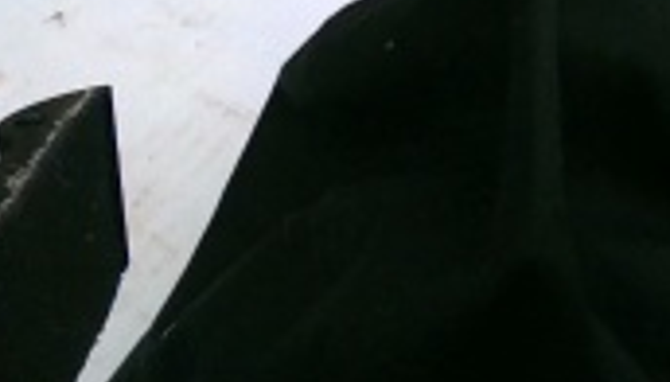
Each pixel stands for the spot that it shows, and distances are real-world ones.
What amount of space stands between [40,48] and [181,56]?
0.259 ft

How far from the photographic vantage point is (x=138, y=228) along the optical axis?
0.352 meters

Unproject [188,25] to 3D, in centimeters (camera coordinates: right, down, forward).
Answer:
(-7.6, -8.6, 43.4)

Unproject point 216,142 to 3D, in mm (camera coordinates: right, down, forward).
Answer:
(-53, -22, 378)

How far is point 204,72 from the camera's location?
40.8cm

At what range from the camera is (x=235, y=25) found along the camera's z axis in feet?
1.410

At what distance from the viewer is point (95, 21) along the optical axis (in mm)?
445

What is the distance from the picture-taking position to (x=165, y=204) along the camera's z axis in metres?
0.358

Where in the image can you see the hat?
(523, 212)

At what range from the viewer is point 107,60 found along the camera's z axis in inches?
16.63

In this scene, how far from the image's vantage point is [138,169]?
37.2cm

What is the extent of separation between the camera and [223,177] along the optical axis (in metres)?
0.364
